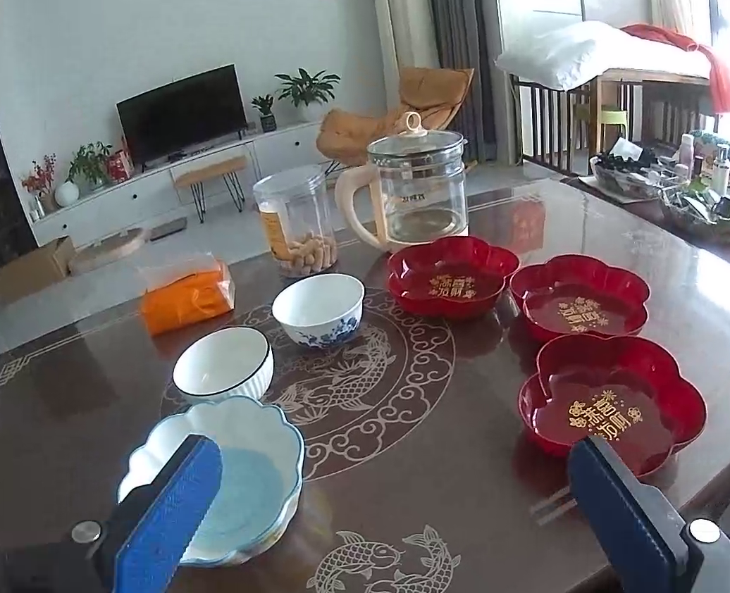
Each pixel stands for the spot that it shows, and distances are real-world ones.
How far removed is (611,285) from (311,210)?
448 mm

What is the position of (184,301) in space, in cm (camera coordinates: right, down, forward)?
(-27.2, 0.6, 61.7)

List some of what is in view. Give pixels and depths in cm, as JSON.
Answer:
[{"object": "counter", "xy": [457, 509], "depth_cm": 31.6}]

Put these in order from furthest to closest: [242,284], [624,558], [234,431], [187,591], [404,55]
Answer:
[404,55], [242,284], [234,431], [187,591], [624,558]

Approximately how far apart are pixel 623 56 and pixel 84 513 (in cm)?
250.0

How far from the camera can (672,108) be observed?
8.027 ft

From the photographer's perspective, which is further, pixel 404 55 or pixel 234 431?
pixel 404 55

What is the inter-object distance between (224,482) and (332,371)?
18.0cm

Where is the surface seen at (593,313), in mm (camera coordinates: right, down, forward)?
(282, 18, 484)

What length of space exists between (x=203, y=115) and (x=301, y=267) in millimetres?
2539

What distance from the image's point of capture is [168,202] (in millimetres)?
2717

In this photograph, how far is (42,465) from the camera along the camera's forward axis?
41.3cm

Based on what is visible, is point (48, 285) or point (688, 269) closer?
point (688, 269)

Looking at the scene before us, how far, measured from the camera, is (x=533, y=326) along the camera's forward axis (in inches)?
18.04

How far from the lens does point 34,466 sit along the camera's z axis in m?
0.412

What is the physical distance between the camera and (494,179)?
2.430 m

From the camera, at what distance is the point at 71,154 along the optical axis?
2480 mm

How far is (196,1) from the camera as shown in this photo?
2.322 m
